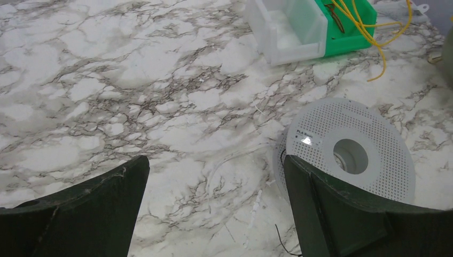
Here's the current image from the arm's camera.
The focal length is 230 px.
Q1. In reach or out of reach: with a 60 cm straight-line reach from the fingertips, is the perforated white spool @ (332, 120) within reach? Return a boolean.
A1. True

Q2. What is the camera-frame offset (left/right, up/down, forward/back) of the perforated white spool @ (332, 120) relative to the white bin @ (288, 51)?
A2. Right by 4.7 cm / down by 13.5 cm / back by 8.1 cm

